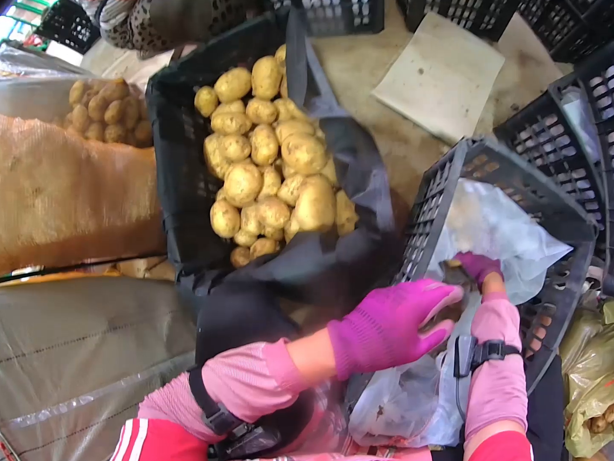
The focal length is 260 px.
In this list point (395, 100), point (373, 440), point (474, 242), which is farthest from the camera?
point (395, 100)

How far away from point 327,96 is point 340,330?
31.9 cm

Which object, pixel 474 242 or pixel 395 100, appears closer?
pixel 474 242

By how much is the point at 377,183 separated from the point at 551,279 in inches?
16.78

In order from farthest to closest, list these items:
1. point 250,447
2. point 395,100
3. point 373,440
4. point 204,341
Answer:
point 395,100
point 373,440
point 204,341
point 250,447

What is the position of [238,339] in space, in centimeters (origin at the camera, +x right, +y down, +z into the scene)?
(-8.1, 12.5, 27.9)

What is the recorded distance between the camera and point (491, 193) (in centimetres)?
40.8

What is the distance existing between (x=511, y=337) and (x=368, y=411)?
10.05 inches

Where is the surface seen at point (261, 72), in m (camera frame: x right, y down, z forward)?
(-0.100, -0.343, 0.488)

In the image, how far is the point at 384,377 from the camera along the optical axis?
0.353 m

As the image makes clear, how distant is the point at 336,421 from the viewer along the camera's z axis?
39.1 centimetres

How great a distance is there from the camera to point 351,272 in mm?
351

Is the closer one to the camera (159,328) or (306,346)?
(306,346)

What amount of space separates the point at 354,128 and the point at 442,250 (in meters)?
0.279

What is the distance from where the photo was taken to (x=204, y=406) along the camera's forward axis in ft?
0.722

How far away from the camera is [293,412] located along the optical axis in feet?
1.608

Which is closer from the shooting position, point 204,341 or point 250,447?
point 250,447

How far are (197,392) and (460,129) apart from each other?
0.735 m

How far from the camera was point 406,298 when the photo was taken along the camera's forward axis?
23.6cm

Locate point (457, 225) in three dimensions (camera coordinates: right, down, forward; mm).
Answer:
(286, -15, 444)

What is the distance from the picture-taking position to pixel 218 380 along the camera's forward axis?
23.2 cm

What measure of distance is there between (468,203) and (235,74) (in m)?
0.552

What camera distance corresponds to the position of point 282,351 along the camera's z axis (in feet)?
0.803
